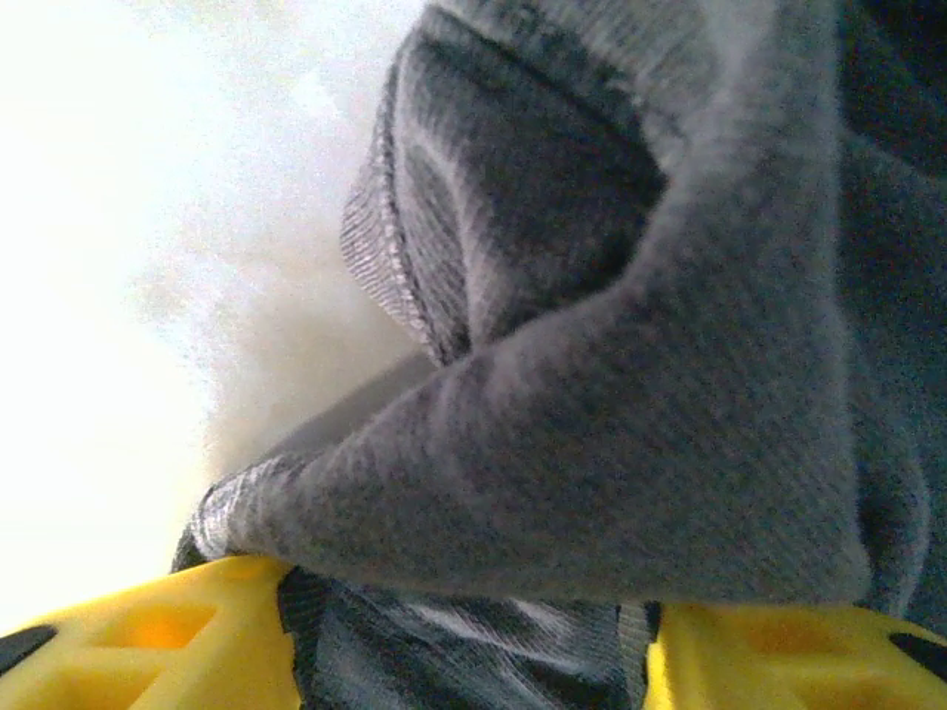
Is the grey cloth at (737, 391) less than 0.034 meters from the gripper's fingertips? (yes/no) no
